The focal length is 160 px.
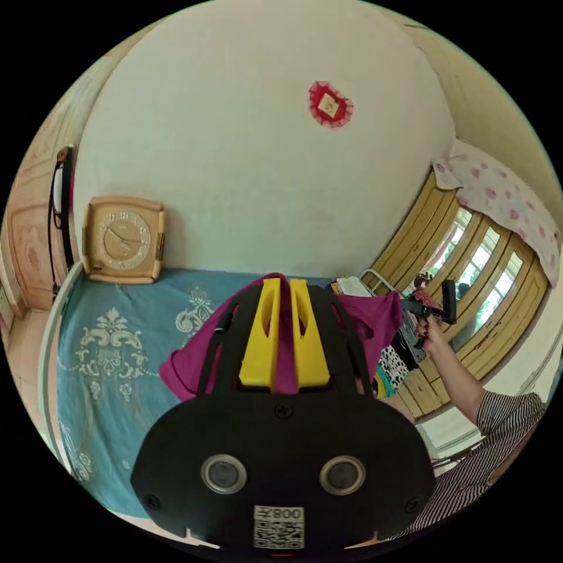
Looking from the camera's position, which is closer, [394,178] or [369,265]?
[394,178]

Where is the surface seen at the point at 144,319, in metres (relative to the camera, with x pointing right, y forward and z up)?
(-0.592, 0.536, -0.142)

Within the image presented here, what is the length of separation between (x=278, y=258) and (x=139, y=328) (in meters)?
0.968

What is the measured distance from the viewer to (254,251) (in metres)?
1.063

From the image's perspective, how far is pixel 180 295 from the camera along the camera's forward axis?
0.727m

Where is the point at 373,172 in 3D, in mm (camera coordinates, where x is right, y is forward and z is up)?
(725, 1025, 926)

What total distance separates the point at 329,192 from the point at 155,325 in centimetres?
126.7

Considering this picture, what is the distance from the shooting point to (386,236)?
1.768 metres

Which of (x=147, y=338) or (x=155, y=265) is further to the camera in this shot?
(x=155, y=265)

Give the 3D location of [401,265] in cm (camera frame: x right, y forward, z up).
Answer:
(144.6, 171.0, 25.7)

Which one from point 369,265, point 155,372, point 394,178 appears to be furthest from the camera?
point 369,265

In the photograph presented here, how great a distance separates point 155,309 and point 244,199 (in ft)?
2.344

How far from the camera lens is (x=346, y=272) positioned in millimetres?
1828

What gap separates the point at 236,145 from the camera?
0.596 m

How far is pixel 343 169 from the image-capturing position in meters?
0.924

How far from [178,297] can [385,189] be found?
1834 millimetres

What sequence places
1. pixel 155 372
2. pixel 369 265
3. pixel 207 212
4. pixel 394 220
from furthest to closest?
pixel 369 265, pixel 394 220, pixel 207 212, pixel 155 372

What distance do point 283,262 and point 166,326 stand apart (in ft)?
2.985

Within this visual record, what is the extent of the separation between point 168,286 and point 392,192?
1.999 metres

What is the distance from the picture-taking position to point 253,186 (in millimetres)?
779

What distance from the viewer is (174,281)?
2.527ft

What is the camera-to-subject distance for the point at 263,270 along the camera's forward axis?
1.205 metres

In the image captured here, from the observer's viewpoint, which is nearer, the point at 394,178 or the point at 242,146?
the point at 242,146
